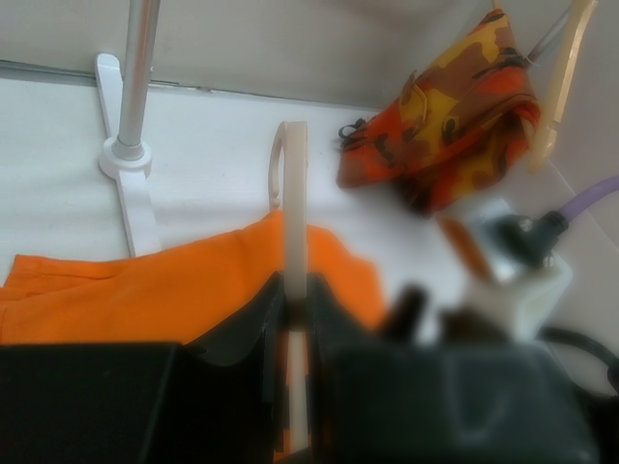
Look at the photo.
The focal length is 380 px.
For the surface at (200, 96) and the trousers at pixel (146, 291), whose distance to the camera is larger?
The surface at (200, 96).
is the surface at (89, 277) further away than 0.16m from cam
Yes.
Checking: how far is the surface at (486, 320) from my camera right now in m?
0.189m.
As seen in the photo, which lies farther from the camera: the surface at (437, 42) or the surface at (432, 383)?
The surface at (437, 42).
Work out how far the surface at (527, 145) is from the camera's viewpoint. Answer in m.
0.444m.
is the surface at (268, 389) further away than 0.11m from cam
No.
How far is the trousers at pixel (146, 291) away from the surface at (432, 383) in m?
0.375m.
